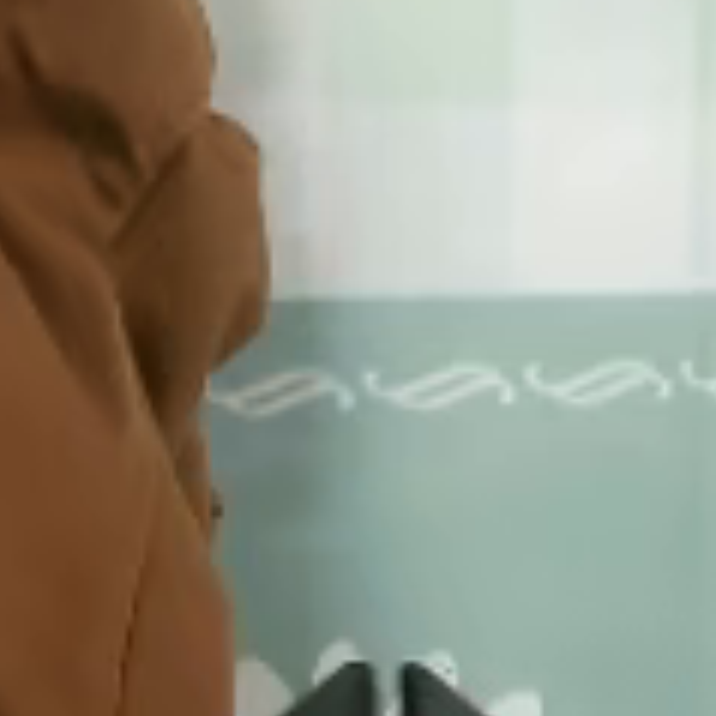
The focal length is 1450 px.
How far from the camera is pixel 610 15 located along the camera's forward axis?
0.312m

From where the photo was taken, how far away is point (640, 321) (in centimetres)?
31.7

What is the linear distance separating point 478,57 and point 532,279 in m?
0.048

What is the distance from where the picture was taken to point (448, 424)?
1.022 feet

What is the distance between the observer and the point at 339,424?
0.308 metres

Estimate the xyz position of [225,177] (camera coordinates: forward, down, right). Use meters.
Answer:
(0.275, -0.034, -0.025)

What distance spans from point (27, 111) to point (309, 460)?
0.312 feet

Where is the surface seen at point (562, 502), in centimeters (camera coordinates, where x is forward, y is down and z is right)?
(31.6, 3.2, 4.5)

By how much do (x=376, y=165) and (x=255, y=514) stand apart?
0.078 m

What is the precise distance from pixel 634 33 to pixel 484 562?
0.118m

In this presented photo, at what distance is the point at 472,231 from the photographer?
1.018 feet

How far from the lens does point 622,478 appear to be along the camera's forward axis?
318 millimetres

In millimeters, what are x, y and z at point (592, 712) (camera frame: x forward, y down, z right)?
(319, 80, 53)

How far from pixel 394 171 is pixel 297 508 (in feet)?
0.242

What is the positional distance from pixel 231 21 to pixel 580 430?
0.113 m

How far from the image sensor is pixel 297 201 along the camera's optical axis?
0.305m

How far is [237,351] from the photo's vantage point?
29.7cm

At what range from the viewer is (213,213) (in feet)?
0.888
